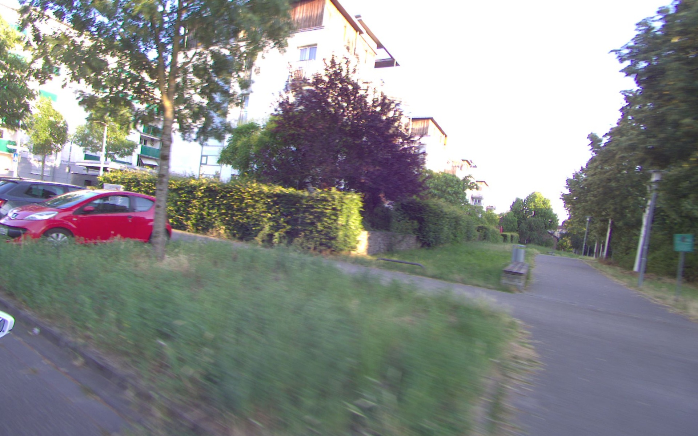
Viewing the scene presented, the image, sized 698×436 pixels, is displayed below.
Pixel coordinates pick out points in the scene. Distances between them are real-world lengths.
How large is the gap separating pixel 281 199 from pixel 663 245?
74.0 ft

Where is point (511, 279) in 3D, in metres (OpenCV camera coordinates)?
(4.03, 1.26, 9.00)

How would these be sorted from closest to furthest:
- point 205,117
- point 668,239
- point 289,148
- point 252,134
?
point 205,117, point 252,134, point 289,148, point 668,239

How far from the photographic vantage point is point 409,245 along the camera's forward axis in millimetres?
17643

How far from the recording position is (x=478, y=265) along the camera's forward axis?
550 inches

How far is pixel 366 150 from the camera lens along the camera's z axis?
1397 cm

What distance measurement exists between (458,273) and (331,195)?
182 inches

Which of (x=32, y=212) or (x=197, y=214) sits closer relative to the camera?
(x=32, y=212)

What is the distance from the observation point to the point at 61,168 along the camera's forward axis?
133ft

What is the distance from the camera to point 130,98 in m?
7.73

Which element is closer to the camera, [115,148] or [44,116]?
[115,148]

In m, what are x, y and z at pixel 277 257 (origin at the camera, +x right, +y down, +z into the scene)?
(-1.67, 0.66, 8.15)

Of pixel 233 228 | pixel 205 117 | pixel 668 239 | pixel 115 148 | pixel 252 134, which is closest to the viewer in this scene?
pixel 205 117

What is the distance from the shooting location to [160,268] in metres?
5.69

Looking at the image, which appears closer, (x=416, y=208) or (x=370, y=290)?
(x=370, y=290)

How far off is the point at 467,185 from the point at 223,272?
95.3 feet

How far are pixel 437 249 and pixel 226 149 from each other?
1244cm

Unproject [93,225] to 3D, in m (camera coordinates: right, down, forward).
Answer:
(-5.89, -0.06, 8.22)

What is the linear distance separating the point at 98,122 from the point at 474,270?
11.1 m

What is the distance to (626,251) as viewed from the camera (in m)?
27.6

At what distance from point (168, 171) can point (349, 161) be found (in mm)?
8344

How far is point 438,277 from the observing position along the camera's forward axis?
9.35m

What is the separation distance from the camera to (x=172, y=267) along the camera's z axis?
20.3ft
